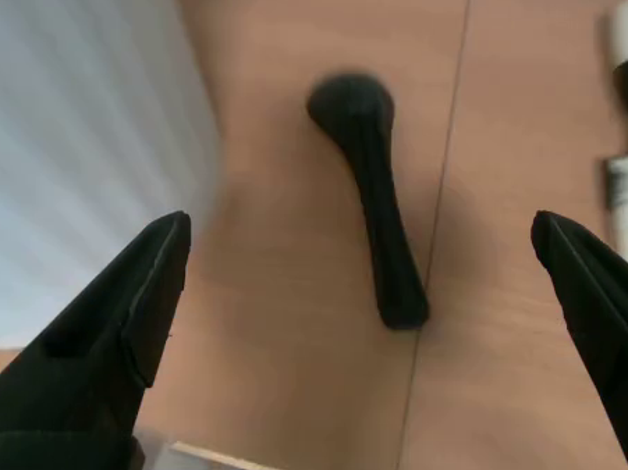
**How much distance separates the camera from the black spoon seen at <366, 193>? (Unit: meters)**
0.202 m or so.

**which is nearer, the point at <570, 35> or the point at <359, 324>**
The point at <359, 324> is closer.

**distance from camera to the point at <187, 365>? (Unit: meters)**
Looks like 0.177 m.

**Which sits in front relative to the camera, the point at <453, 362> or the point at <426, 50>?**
The nearer one is the point at <453, 362>.

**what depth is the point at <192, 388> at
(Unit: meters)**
I'd estimate 0.174 m.

